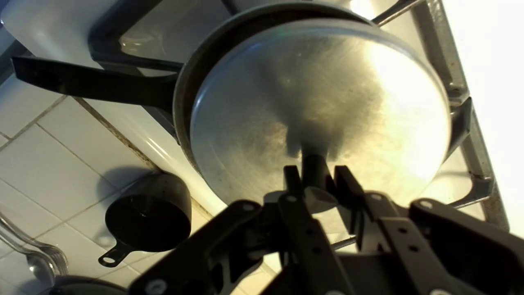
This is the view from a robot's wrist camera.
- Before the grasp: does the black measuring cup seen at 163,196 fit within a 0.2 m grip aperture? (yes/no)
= yes
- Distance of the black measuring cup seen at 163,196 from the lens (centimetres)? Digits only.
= 31
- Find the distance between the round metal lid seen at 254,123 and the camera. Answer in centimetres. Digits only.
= 17
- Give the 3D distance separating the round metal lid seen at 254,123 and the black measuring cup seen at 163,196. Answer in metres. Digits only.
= 0.19
